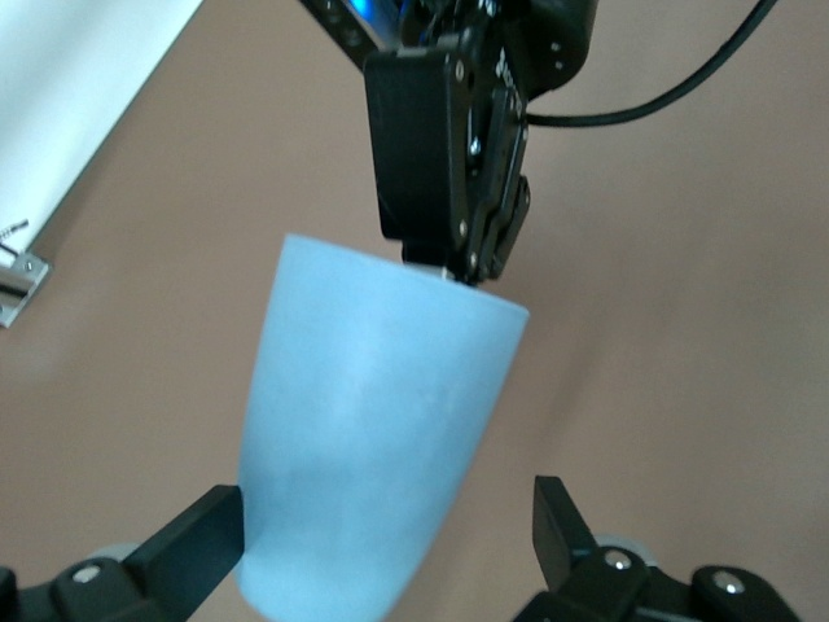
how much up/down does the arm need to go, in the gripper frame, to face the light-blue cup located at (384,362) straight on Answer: 5.2 cm up
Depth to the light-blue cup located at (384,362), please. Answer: 13.8 cm
